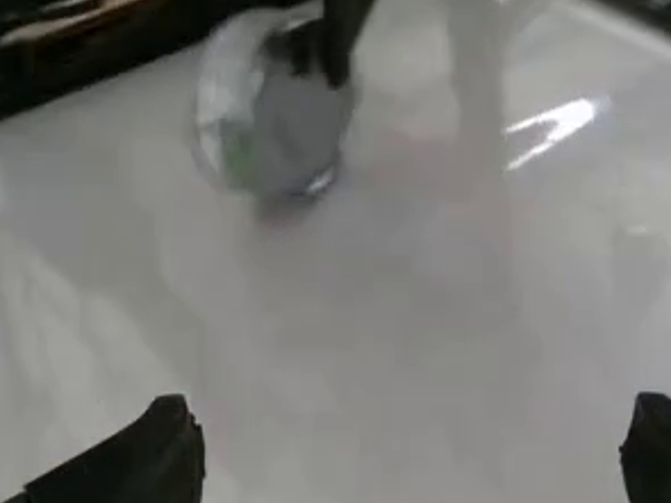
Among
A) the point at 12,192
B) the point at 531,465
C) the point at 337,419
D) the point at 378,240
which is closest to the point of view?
the point at 531,465

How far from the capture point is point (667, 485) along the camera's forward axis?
0.089 m

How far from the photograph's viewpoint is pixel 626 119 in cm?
36.6

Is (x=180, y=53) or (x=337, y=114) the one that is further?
(x=180, y=53)

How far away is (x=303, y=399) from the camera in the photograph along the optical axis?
0.275m

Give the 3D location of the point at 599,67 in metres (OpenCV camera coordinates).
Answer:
(0.144, -0.100, 0.407)

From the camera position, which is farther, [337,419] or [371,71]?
[371,71]

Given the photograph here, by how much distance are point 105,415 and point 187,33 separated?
31.3 centimetres

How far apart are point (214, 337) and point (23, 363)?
87 mm

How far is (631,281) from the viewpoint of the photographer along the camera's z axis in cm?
28.7

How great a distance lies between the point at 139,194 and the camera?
0.401m

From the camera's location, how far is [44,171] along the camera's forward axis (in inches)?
17.18

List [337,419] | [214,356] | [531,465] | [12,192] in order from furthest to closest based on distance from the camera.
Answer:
1. [12,192]
2. [214,356]
3. [337,419]
4. [531,465]

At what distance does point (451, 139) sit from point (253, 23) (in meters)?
0.118

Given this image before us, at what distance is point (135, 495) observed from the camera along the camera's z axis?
77 millimetres

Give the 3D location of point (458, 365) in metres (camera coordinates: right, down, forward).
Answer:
(0.046, 0.043, 0.273)

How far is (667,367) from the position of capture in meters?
0.254

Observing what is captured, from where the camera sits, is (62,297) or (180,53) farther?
(180,53)

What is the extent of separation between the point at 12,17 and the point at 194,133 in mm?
165

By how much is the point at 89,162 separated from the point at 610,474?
0.333 meters

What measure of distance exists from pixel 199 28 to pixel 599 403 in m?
0.386

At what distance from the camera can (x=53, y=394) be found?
302 mm

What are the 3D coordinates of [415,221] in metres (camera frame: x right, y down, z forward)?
(0.036, -0.013, 0.339)
